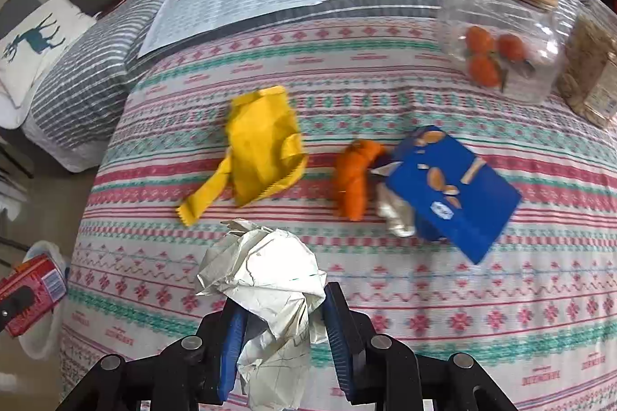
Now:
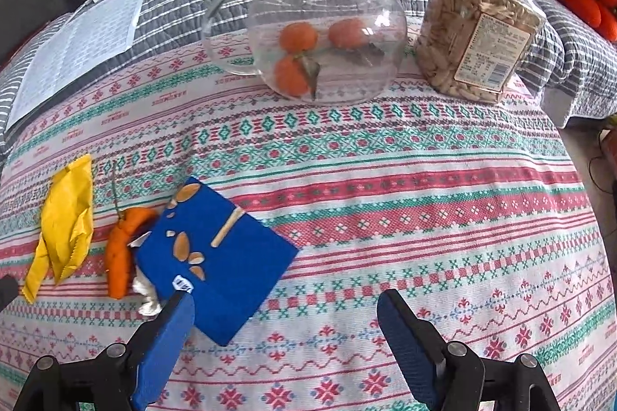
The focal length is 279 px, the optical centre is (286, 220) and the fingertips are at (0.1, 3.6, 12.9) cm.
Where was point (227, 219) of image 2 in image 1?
[471, 165]
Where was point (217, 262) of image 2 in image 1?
[468, 196]
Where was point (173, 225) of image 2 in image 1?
[424, 160]
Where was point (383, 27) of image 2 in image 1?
[551, 54]
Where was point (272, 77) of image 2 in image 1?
[468, 66]
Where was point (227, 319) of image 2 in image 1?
[476, 244]
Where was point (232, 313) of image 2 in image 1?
[479, 240]
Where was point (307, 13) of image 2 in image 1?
[503, 24]
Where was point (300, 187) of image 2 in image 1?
[503, 156]
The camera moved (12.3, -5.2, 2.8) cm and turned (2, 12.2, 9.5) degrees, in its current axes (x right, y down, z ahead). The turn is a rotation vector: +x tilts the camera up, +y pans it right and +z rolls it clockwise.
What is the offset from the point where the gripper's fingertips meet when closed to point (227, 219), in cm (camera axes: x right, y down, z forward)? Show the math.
Match in image 1: (471, 165)
Lens distortion: too large to triangulate
Estimated depth ≈ 16.3 cm
Right of the camera = (x - centre x) · depth / focal length = (227 - 286) · 16.3 / 279 = -3.4 cm
Down from the camera = (y - centre y) · depth / focal length = (219 - 220) · 16.3 / 279 = -0.1 cm
From the fingertips = (right, down, depth) - fingertips = (-3.4, -0.1, 16.3) - (0.1, 3.6, 12.9) = (-3.5, -3.7, 3.4) cm
Would the fingertips close on that exact spot? no
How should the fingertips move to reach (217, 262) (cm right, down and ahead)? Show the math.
Match in image 1: (468, 196)
Lens distortion: too large to triangulate
Estimated depth ≈ 15.4 cm
Right of the camera ≈ -4.0 cm
Down from the camera ≈ 2.4 cm
From the fingertips = (right, down, depth) - fingertips = (-4.0, 2.4, 15.4) - (0.1, 3.6, 12.9) = (-4.1, -1.2, 2.5) cm
Would the fingertips close on that exact spot? no
